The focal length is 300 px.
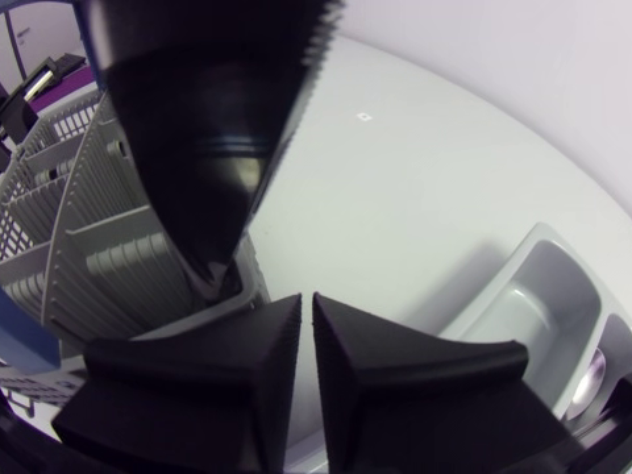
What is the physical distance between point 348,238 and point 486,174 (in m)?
0.196

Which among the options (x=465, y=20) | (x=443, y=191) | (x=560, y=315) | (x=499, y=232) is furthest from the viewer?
(x=465, y=20)

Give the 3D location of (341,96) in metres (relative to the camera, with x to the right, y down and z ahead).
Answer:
(0.038, -0.202, 0.398)

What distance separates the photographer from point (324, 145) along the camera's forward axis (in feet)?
1.042

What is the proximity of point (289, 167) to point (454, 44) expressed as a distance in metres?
0.439

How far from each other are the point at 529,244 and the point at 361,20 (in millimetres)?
658

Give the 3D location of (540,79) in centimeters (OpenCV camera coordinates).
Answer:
(37.6, -25.4, 34.0)

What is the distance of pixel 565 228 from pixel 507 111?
287 millimetres

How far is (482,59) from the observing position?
0.411 meters

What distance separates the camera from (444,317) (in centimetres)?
19.7

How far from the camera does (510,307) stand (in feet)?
0.645

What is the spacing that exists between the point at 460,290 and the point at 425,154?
171 millimetres

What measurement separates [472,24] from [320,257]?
0.509m

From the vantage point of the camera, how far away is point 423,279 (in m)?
0.217

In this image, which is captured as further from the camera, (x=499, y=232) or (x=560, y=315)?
(x=499, y=232)

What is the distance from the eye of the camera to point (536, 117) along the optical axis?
385 millimetres

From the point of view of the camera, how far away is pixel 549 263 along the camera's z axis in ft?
0.569

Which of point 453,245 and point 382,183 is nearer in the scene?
point 453,245

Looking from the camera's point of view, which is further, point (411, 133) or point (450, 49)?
point (450, 49)

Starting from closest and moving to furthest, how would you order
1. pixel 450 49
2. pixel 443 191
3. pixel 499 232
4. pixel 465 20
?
pixel 499 232 → pixel 443 191 → pixel 465 20 → pixel 450 49

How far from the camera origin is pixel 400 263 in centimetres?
22.5

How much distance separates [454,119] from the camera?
376 mm

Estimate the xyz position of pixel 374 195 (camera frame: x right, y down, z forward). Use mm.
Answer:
(54, -38, 271)
